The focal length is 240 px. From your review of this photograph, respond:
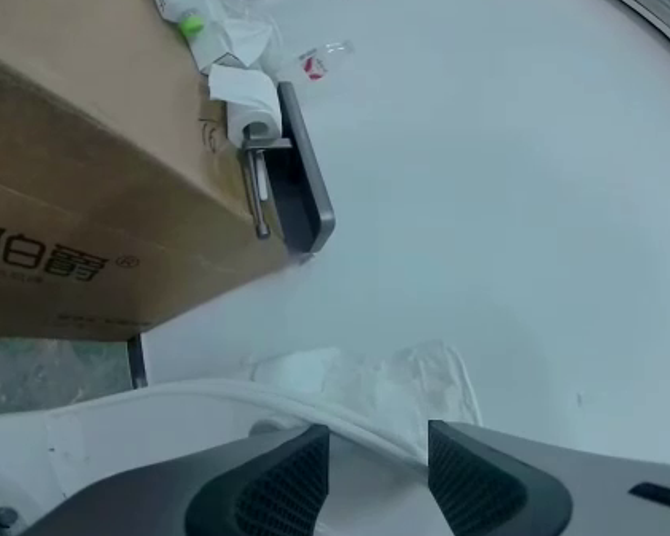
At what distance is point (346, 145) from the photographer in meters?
0.495

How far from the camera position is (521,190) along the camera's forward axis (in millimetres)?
370

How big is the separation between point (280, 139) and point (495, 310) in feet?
1.384

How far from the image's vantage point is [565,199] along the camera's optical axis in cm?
33.7

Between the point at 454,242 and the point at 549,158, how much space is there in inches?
12.02

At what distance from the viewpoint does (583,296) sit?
11.14 inches

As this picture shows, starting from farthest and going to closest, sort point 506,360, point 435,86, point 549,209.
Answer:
point 435,86 > point 549,209 > point 506,360

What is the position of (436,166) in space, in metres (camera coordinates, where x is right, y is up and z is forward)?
(0.190, 0.205, 0.432)

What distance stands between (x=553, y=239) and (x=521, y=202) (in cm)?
9.0

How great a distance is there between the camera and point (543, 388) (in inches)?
10.44

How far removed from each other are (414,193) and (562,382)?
427 mm

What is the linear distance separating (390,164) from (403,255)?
196 millimetres

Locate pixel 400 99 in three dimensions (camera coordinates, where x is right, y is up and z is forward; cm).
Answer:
(13.8, 40.5, 50.9)

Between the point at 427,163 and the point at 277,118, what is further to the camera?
the point at 427,163

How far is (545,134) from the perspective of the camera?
386 millimetres

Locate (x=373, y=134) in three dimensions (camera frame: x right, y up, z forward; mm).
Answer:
(74, 291, 493)

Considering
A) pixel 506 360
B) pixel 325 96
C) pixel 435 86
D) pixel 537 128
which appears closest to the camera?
pixel 506 360

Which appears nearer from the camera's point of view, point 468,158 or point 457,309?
point 457,309

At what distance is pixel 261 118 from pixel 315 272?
0.246 metres

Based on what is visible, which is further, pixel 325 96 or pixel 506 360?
pixel 325 96

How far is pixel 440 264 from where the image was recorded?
0.374 meters

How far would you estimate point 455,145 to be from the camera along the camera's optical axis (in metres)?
0.434

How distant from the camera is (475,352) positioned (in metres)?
0.314
